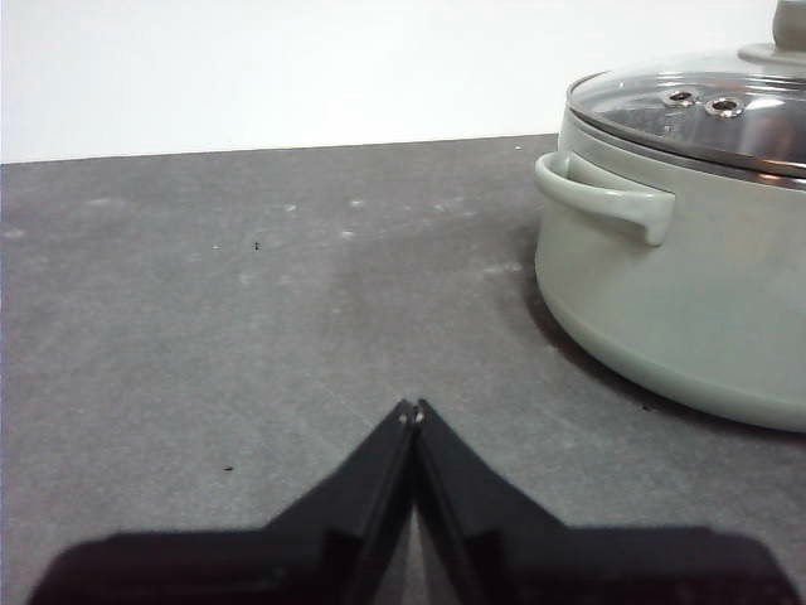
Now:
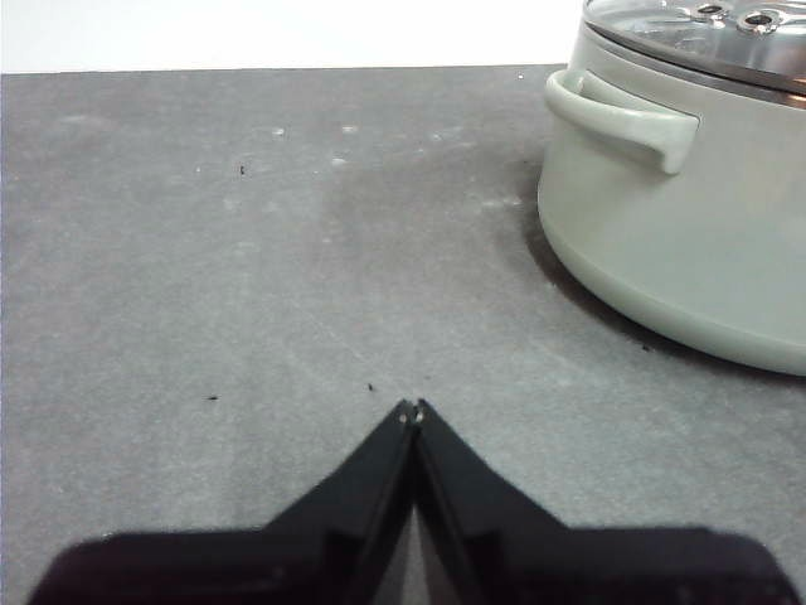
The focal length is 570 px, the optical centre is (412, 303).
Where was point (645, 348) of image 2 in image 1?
[645, 408]
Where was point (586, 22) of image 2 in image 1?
[569, 107]
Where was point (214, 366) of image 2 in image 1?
[230, 437]
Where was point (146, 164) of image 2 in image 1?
[167, 243]
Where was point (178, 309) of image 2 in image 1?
[196, 382]
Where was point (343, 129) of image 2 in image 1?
[351, 203]
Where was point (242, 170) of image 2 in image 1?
[256, 246]
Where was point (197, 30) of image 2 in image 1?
[214, 116]
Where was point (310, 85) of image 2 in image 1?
[320, 162]
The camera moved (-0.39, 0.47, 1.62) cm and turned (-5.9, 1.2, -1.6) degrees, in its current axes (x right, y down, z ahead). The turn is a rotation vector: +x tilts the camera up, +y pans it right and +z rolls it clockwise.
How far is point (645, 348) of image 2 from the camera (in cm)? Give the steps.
Match in image 1: (645, 408)
Lens distortion: small
Corrected for the turn = (645, 408) rotated by (5.9, -1.2, 1.6) degrees = (626, 354)
Parallax in x = 626 - 645 = -19 px
Pixels from centre = 626 - 412 = 214 px
Depth = (focal length * move right - pixels from centre * move ahead) / parallax = (570 * (-0.39) - 214 * 1.62) / (-19) = (-222.3 - 346.68) / (-19) = -568.98 / (-19) = 29.9 cm
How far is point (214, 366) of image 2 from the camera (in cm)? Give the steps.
Match in image 1: (230, 437)
Lens distortion: small
Corrected for the turn = (230, 437) rotated by (5.9, -1.2, 1.6) degrees = (217, 372)
Parallax in y = 372 - 366 = 6 px, too small to triangulate
Depth by eye ~ 28.3 cm
